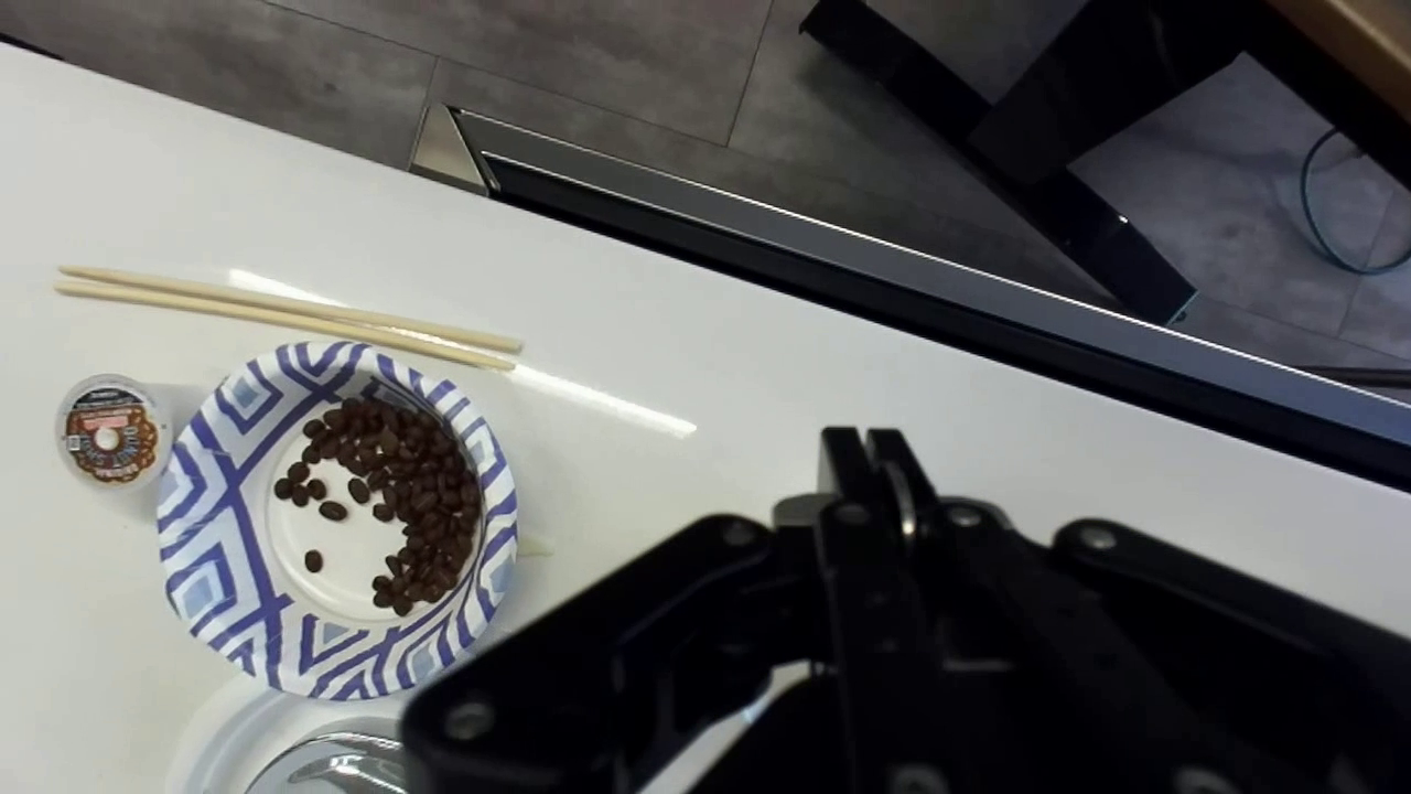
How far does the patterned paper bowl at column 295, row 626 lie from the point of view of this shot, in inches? 14.0 inches.
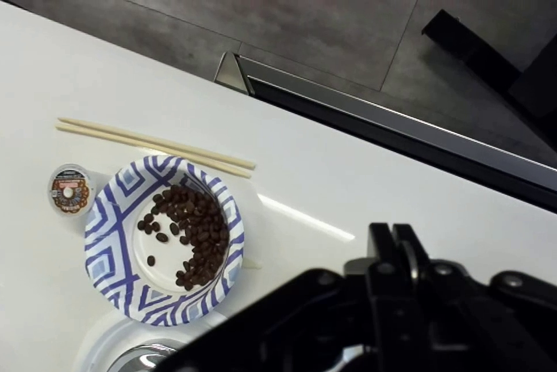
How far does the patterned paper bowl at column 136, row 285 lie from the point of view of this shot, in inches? 15.5 inches.
